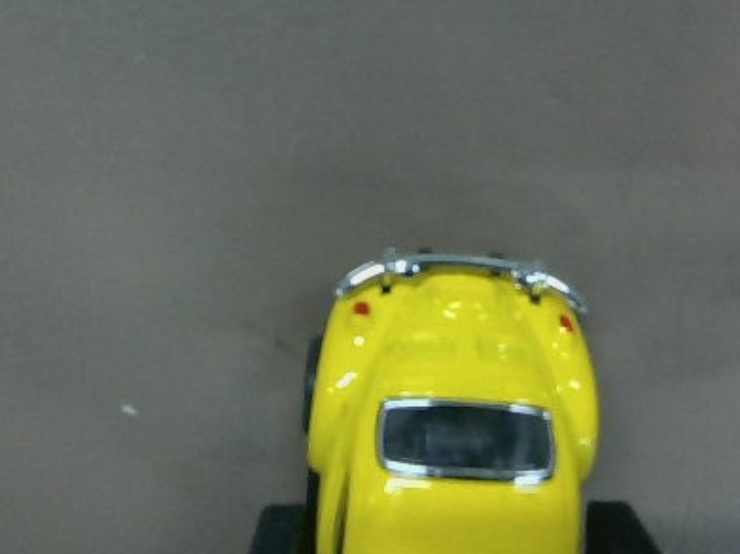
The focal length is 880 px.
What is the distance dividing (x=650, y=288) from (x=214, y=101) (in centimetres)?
8.5

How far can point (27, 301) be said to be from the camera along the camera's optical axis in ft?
0.520

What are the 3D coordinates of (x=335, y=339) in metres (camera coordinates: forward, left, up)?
(0.138, 0.005, -0.010)

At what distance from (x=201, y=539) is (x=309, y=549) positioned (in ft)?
0.101

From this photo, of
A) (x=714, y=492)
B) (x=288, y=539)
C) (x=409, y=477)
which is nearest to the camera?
(x=409, y=477)

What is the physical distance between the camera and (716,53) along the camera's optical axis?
0.151 m

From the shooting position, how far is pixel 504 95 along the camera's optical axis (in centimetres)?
15.2

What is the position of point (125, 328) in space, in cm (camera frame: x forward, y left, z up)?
(16.0, 4.4, -0.9)

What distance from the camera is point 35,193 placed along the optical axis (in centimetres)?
15.5

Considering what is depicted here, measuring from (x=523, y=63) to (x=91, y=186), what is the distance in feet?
0.257

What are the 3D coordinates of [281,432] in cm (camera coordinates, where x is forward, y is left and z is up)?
(16.4, 1.6, -2.9)

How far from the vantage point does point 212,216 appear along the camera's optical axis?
15.6 cm

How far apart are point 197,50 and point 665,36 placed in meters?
0.081

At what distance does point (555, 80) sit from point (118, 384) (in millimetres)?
95

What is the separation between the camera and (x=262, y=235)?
0.157 m

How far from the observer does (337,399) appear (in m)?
0.134

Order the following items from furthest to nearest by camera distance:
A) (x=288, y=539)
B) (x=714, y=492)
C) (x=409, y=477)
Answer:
(x=714, y=492) → (x=288, y=539) → (x=409, y=477)

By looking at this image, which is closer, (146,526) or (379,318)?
(379,318)

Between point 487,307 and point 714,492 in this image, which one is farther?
point 714,492

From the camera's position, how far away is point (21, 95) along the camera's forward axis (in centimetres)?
15.1

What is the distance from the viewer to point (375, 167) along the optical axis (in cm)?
15.4

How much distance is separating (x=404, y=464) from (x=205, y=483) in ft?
0.186

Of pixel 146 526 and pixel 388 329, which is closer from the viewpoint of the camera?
pixel 388 329
